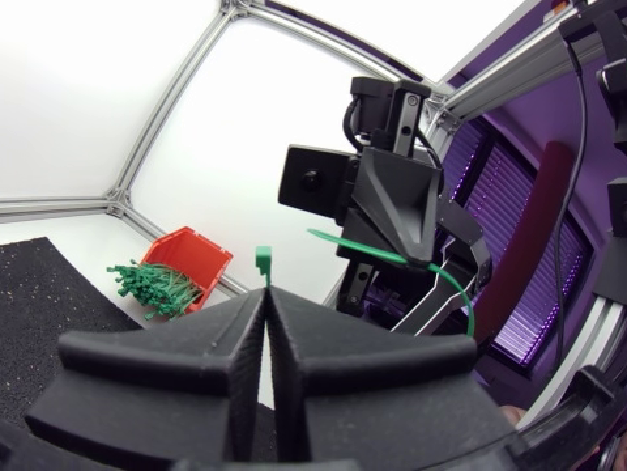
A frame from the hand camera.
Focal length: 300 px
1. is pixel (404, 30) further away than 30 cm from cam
yes
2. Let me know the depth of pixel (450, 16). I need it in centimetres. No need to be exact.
42 cm
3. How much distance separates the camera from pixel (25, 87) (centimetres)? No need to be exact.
28 cm
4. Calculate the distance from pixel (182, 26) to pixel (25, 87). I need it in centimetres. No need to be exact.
47 cm
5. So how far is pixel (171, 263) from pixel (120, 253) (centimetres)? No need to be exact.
13 cm
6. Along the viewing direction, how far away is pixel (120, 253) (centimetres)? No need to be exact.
60 cm
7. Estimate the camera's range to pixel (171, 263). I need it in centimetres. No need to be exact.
67 cm
